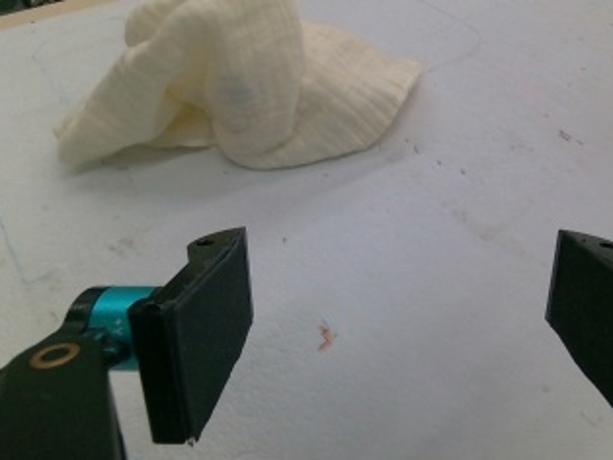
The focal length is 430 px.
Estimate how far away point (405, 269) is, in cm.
19.4
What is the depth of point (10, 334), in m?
0.171
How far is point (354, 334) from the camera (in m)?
0.174
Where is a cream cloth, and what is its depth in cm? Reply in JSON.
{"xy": [237, 78], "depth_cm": 19.6}
